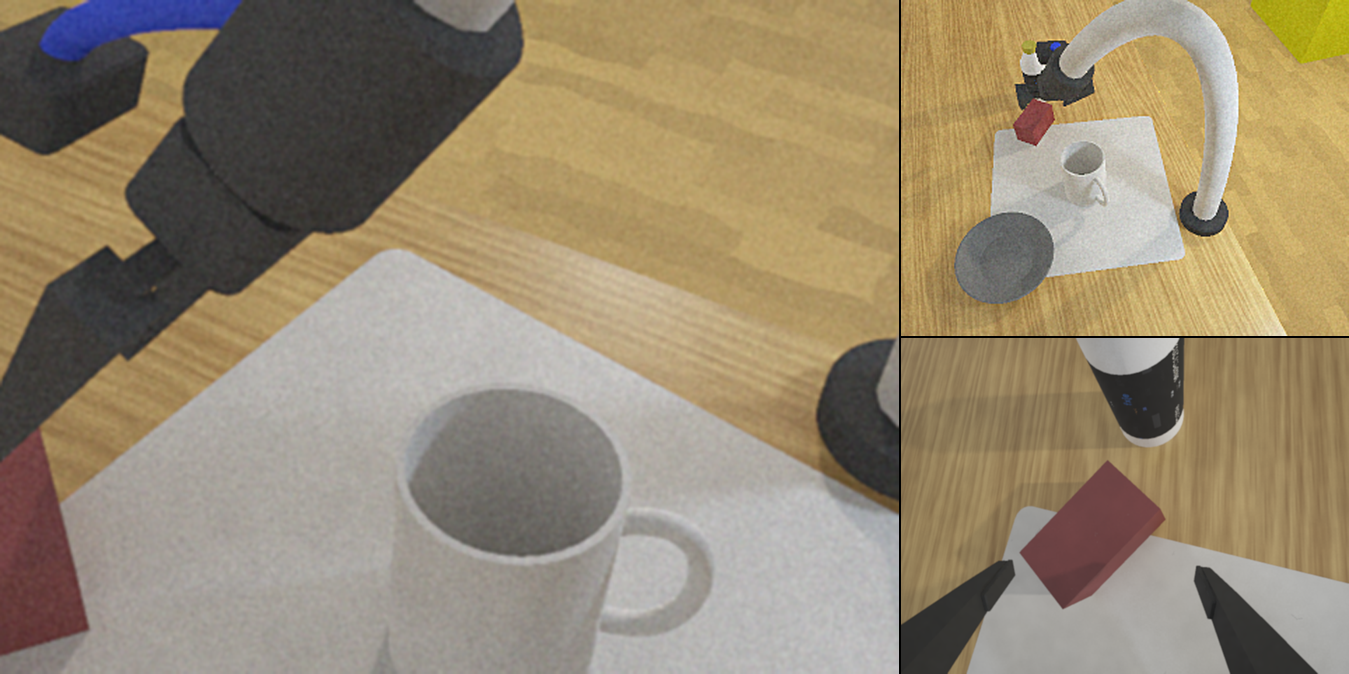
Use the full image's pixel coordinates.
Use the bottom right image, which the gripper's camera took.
(1) Measured only along the gripper's pointing direction, how far away from the fingertips is the bottle, in inches? Leave out the unit.
Solution: 2.1
(2) Where do I need to move, side to side and up and down, to be pointing at the bottle, in inches?
Solution: 0.6 right; 3.1 up
(3) please estimate depth for the block
Report lengths in inches. Leave out the unit.
Solution: 5.8
(4) Does the end effector have to travel left to line up with the block?
Solution: Yes
